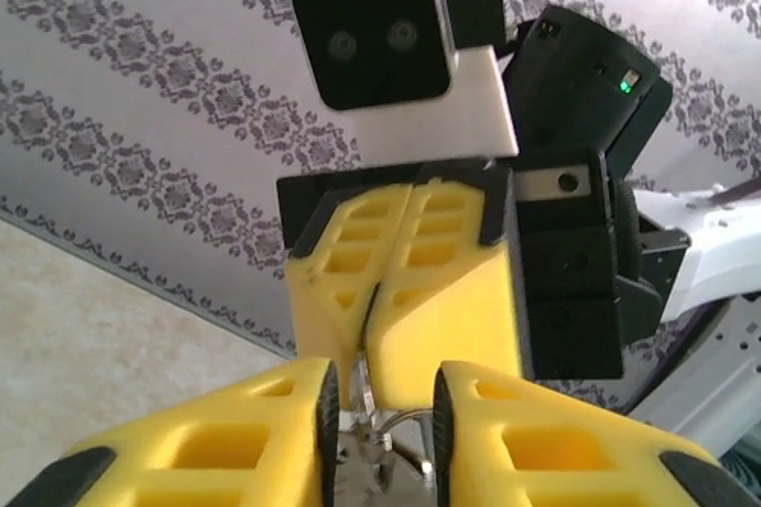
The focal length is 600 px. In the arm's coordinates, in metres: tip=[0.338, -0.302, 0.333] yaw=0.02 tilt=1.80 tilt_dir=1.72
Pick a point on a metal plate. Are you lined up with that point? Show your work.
Metal plate: pixel (363, 503)
Where the gripper would land if it went straight down: below the picture
Gap right in the picture ≈ 0.009 m
Gap up in the picture ≈ 0.005 m
Picture right, in the arm's axes = (cos(yaw), sin(yaw)) = (cos(0.02), sin(0.02)) = (1.000, 0.020)
Picture up, in the arm's axes = (-sin(yaw), cos(yaw)) = (-0.020, 1.000)
Move = gap right * picture right + gap up * picture up = 0.009 * (1.000, 0.020) + 0.005 * (-0.020, 1.000) = (0.009, 0.005) m
Target = tip + move = (0.338, -0.302) + (0.009, 0.005) = (0.347, -0.297) m
Length of the move = sqrt(0.009^2 + 0.005^2) = 0.010 m
Lined up (within 0.02 m)? 0.010 < 0.02, so yes
